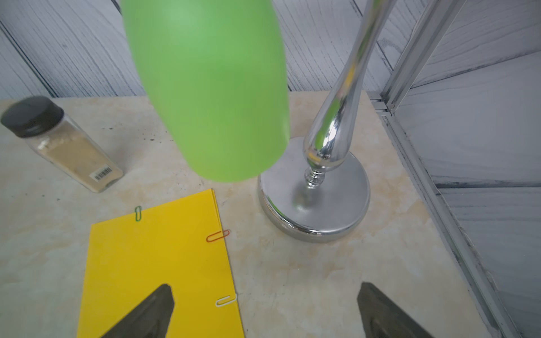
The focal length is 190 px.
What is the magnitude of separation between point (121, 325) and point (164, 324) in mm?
21

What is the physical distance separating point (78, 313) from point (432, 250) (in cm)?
37.7

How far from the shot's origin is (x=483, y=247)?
232mm

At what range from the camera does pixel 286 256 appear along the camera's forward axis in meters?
0.211

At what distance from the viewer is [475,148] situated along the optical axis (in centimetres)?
26.2

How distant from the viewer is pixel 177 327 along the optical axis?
0.176 m

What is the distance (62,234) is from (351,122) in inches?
12.84

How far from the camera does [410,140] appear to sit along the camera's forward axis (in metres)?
0.338

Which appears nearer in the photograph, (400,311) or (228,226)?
(400,311)

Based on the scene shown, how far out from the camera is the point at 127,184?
0.822 ft

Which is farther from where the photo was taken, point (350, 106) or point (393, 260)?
point (393, 260)

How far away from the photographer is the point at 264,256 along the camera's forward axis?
0.211 meters

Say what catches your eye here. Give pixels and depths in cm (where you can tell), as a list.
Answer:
- glass [211, 88]
- yellow sheet [152, 263]: 20.3 cm

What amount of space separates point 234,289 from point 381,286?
15.4cm

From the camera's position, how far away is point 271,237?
0.727ft

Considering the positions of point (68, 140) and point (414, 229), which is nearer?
point (68, 140)

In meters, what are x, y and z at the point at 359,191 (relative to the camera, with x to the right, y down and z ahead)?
(0.112, 0.013, 0.229)

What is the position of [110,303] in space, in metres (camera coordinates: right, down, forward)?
(-0.153, 0.112, 0.184)
